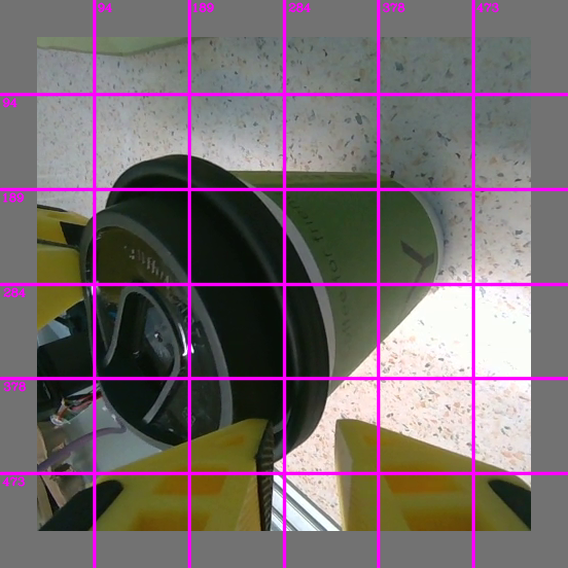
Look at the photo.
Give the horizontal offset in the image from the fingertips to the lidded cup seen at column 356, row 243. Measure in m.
Right by 0.015 m.
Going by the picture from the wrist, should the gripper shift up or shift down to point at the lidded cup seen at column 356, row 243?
Up.
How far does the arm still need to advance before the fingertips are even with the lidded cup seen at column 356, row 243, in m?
0.036 m.
